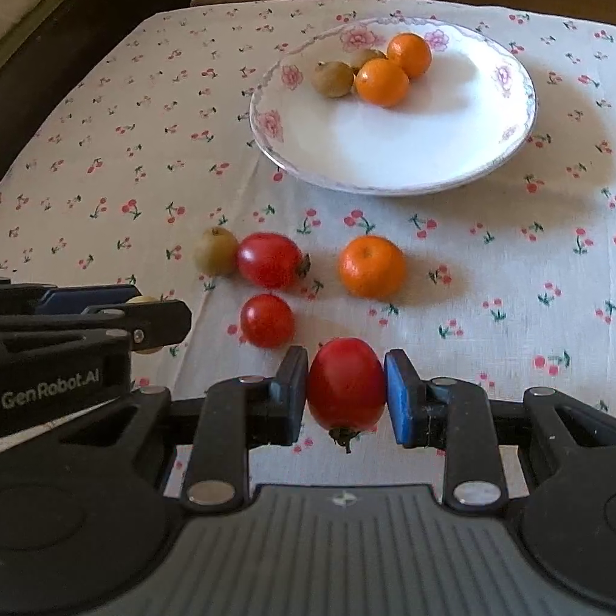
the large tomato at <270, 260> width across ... 3.9 cm
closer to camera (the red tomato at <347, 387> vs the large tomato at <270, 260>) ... the red tomato
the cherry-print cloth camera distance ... 22.7 cm
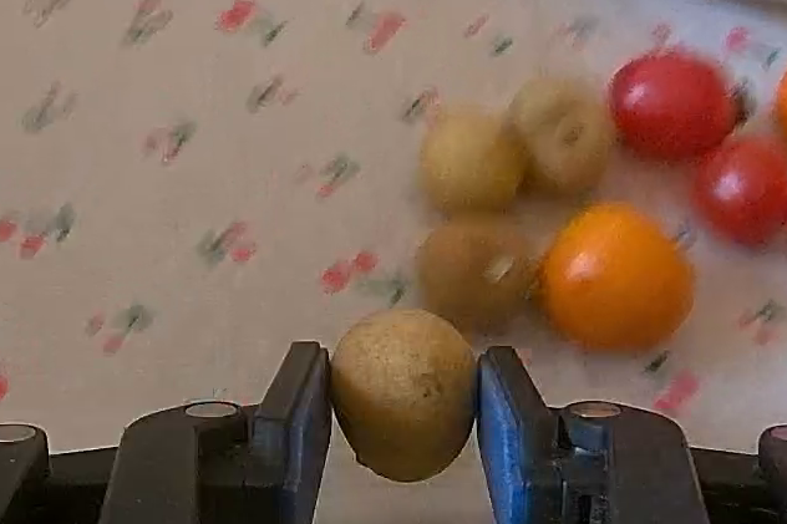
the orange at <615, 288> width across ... 3.5 cm
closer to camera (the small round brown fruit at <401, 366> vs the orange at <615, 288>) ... the small round brown fruit
